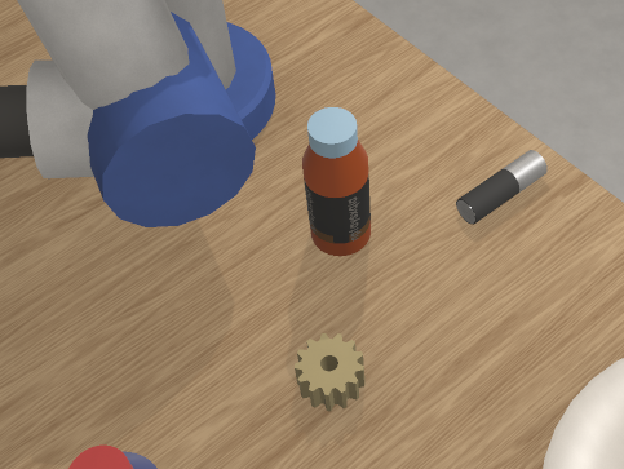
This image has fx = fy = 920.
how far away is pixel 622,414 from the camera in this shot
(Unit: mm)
542

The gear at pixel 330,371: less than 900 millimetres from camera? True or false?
true

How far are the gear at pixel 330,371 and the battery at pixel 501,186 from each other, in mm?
185

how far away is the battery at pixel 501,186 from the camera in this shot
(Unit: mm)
638

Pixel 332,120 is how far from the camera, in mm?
564

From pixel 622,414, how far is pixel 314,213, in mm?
231

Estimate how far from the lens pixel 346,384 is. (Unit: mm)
558

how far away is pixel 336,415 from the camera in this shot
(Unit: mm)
569

